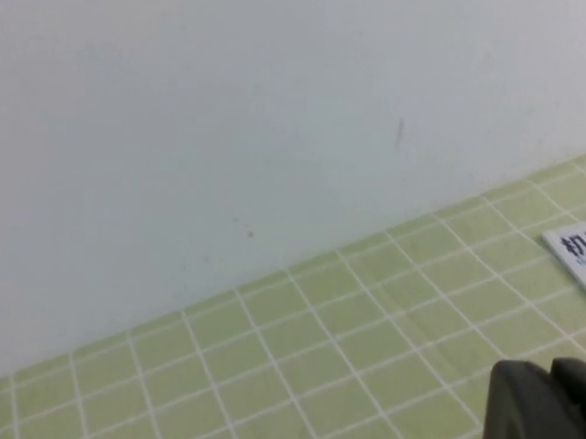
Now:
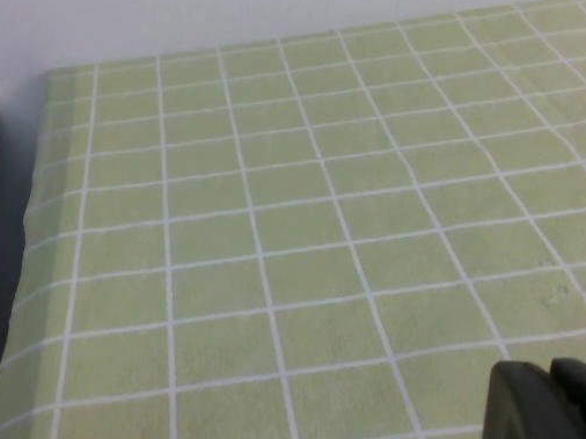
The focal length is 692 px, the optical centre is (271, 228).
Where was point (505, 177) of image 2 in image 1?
out of view
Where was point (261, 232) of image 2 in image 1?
out of view
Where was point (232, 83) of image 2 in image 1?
[148, 377]
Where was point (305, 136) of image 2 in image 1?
[226, 436]
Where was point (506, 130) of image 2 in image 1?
[406, 395]
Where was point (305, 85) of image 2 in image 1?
[217, 367]
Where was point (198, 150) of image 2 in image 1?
out of view
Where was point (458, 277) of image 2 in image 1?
out of view
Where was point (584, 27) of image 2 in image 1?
[452, 250]
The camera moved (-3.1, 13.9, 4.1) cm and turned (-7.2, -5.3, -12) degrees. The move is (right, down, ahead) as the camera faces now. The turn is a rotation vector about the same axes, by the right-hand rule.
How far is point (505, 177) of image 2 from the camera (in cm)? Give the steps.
In image 1: out of view, so can't triangulate
Depth by eye ≈ 40.5 cm
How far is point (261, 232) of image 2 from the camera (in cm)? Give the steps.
In image 1: out of view, so can't triangulate
Depth by eye ≈ 38.5 cm
